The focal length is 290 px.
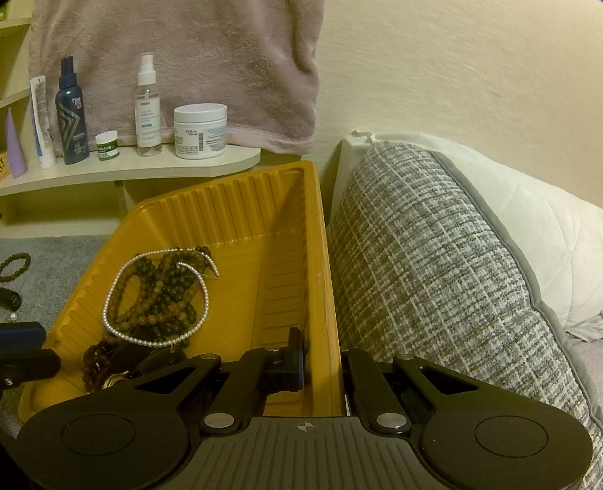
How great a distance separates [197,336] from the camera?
20.7cm

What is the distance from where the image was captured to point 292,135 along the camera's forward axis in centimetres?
36.1

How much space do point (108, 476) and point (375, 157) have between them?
292mm

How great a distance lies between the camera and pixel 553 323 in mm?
134

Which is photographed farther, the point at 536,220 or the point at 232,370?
the point at 536,220

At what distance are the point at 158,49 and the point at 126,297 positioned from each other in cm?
29.0

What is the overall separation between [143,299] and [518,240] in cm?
42.9

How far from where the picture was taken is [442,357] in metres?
0.157

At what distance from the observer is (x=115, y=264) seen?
0.234m

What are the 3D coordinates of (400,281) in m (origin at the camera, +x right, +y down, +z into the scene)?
(0.071, 0.025, 0.200)

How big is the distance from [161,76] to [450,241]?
1.181 feet

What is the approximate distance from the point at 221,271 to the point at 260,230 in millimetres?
62

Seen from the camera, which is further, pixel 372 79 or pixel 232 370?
pixel 372 79

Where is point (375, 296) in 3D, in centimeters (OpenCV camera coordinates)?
(5.6, 3.8, 21.3)

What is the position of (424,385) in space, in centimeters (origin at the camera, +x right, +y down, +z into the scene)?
(3.1, 3.5, 6.3)

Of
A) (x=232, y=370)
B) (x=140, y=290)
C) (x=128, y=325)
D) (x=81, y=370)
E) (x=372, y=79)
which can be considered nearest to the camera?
(x=232, y=370)

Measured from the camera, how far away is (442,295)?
0.174 m

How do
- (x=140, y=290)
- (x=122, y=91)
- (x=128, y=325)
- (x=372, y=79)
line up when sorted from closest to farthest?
1. (x=128, y=325)
2. (x=140, y=290)
3. (x=122, y=91)
4. (x=372, y=79)

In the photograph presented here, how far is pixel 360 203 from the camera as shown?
262 millimetres

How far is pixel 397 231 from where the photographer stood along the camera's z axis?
0.215 metres

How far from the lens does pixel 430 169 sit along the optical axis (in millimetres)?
231

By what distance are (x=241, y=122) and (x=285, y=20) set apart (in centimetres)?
14.3

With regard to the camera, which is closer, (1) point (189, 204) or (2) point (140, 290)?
(2) point (140, 290)
